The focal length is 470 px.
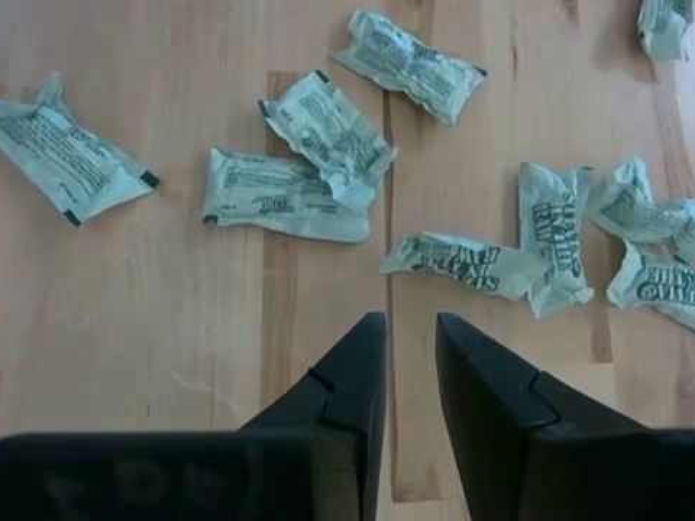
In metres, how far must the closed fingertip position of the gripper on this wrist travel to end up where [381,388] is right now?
0.028

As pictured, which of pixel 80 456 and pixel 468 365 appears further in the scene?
pixel 468 365

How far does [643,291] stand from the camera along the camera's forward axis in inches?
6.75

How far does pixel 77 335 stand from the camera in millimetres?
156

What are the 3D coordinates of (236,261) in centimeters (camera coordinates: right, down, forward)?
(-3.8, 0.0, 16.5)

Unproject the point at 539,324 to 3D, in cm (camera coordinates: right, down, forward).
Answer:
(7.2, 2.4, 17.3)

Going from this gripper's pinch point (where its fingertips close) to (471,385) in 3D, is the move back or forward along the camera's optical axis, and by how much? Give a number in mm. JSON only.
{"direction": "back", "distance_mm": 30}

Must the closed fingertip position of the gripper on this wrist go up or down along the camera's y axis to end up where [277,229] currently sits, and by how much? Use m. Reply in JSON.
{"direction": "up", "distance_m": 0.029}

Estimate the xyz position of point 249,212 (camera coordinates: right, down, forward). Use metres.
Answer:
(-0.033, -0.016, 0.162)

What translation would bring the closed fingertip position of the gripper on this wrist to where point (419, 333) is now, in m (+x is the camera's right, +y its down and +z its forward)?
(0.009, 0.008, 0.059)

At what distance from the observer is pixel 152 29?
175mm

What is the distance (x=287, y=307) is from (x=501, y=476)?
10.7 centimetres

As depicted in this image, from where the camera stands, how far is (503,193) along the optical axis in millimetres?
179

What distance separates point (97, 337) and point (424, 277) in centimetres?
11.1

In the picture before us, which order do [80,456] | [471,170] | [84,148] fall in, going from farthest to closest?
[471,170] → [84,148] → [80,456]

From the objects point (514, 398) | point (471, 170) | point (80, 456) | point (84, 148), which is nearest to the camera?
point (80, 456)

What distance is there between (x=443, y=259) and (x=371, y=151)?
47 mm

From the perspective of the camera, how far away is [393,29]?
17.7 cm

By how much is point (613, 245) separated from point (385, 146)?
0.098 meters

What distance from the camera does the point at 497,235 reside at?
17.6 centimetres

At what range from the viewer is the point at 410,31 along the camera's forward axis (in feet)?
0.611

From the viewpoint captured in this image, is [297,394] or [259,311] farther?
[259,311]

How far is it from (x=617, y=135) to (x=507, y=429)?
0.172 m

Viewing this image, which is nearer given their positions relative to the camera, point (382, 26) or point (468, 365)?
point (468, 365)

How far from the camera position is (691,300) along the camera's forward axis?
17.2 cm

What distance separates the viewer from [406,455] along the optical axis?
0.160 metres

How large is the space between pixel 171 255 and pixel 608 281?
162mm
